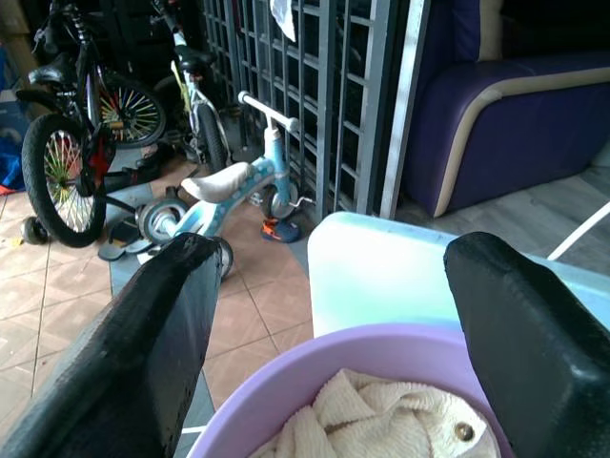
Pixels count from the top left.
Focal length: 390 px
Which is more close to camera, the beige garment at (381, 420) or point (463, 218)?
The beige garment at (381, 420)

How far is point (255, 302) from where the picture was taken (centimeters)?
116 centimeters

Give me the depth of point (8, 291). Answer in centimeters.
122 centimeters

